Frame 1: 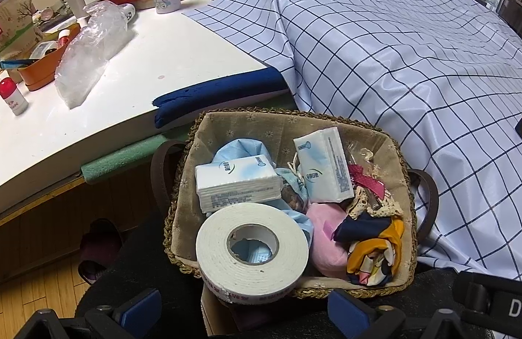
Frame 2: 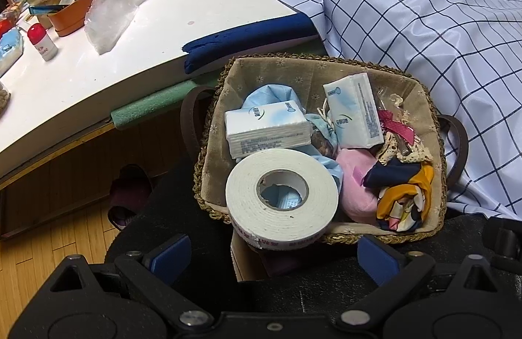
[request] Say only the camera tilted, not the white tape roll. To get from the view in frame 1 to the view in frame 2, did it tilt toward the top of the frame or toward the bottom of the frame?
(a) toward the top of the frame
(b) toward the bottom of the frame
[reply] (b)
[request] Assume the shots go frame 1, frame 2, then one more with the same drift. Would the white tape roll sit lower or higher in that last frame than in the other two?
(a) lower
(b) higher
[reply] (b)
